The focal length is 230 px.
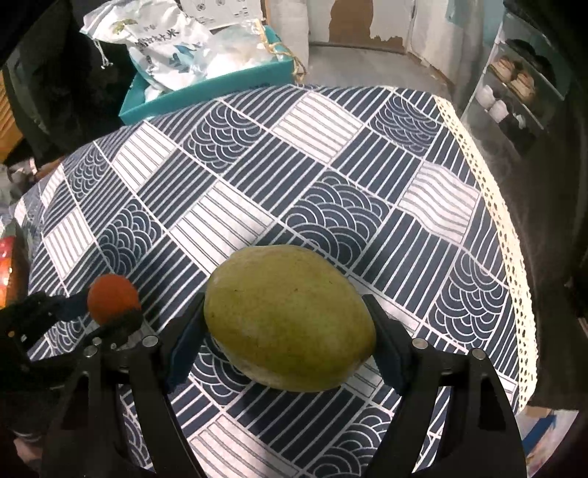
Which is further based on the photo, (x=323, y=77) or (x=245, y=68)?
(x=323, y=77)

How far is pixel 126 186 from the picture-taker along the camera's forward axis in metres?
0.213

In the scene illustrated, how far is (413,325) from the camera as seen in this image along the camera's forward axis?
0.470 feet

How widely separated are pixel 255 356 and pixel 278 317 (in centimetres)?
2.0

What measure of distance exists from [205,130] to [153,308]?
190mm

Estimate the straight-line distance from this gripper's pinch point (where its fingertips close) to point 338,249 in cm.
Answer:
6.9

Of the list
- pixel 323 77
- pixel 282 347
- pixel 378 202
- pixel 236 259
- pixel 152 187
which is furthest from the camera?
pixel 323 77

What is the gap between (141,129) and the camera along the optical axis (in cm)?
22.0

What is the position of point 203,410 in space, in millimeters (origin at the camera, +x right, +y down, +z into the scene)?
(-60, 128, 124)

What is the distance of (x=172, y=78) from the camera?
0.335 m

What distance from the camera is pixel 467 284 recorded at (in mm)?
141

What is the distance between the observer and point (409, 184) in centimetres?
18.7

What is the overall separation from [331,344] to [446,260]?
0.145 m

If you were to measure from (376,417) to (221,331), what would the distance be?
133mm

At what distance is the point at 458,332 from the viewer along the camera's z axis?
13.0cm

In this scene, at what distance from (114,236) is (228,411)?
0.201 meters

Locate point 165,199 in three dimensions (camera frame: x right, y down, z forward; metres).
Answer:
(-0.121, -0.039, 0.206)

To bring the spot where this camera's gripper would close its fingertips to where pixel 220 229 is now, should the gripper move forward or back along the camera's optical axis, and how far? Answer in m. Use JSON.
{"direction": "forward", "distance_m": 0.062}

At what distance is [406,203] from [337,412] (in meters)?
0.179

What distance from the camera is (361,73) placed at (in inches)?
35.62

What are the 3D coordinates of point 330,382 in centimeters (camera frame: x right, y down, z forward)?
(1.9, 5.8, 7.7)

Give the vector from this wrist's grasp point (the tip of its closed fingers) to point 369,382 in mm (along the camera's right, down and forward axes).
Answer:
(60, 67, 2)

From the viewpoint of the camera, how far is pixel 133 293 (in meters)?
0.145

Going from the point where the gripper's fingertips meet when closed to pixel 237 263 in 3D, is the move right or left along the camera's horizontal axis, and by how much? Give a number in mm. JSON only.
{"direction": "left", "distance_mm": 21}

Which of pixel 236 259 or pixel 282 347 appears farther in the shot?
pixel 236 259

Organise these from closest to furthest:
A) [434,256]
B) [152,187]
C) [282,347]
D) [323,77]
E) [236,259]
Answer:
[282,347], [236,259], [434,256], [152,187], [323,77]

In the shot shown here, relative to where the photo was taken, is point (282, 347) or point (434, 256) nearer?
point (282, 347)
